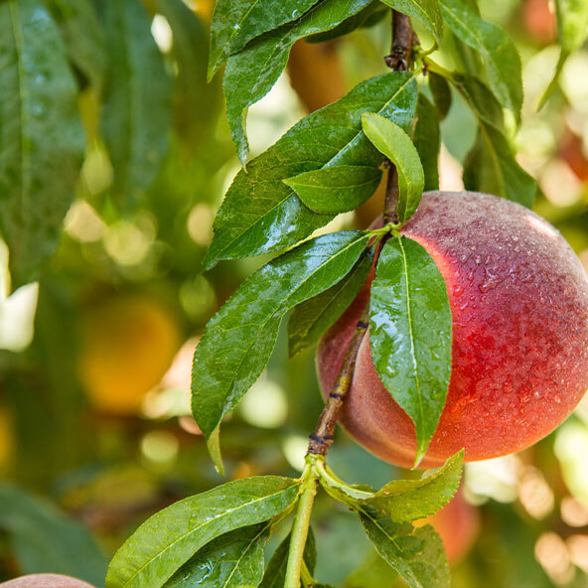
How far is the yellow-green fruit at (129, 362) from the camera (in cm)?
145.6
